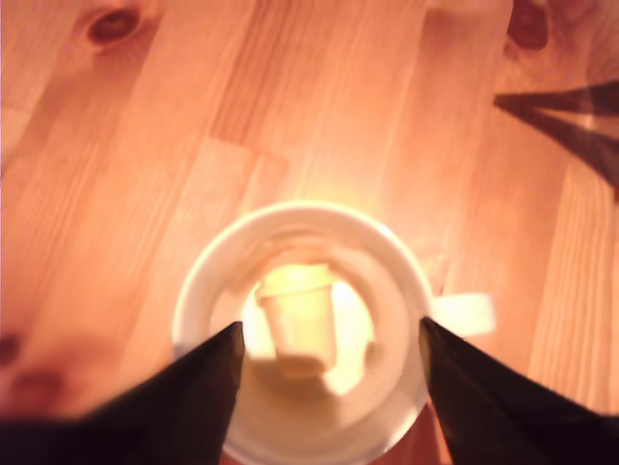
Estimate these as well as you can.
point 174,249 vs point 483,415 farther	point 174,249
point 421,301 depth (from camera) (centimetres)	14
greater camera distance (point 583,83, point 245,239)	point 583,83
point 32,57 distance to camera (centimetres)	24
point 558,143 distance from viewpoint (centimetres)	23
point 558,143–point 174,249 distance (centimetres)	20
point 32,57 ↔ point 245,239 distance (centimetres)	18
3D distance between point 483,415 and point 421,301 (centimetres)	5
